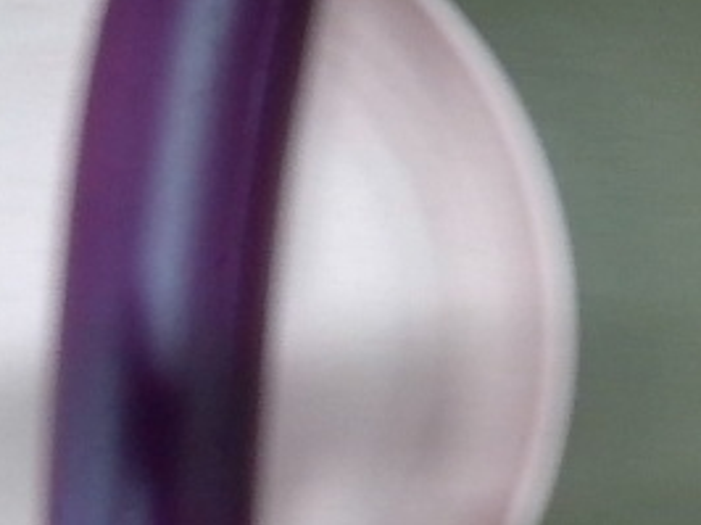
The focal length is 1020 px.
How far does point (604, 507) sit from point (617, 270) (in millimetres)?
55

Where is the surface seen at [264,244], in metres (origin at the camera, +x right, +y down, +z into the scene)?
(-0.016, -0.004, 0.201)

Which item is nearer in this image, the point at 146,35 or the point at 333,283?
the point at 146,35

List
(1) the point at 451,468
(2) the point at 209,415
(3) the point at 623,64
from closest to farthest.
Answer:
(2) the point at 209,415, (1) the point at 451,468, (3) the point at 623,64

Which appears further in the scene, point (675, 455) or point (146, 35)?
point (675, 455)

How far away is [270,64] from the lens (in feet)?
0.64

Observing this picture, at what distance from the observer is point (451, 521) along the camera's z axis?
0.695ft

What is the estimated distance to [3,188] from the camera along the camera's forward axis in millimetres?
219

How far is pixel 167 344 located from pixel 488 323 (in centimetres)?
7.1

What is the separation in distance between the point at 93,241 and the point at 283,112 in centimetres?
4.6

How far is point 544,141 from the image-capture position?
0.773 ft

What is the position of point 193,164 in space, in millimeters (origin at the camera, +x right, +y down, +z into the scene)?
(-28, -17, 184)

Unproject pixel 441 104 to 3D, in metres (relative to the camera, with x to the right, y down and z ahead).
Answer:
(0.019, -0.034, 0.216)

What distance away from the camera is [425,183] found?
0.22m

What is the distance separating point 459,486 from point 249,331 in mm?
57

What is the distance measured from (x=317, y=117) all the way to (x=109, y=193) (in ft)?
0.18

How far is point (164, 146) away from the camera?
0.18 meters

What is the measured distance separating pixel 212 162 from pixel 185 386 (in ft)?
0.13

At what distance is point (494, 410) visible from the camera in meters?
0.21

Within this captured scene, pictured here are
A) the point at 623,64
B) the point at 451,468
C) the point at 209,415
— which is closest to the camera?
the point at 209,415

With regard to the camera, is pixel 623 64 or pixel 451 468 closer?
pixel 451 468

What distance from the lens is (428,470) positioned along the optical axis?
217 millimetres

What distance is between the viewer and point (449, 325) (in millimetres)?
219
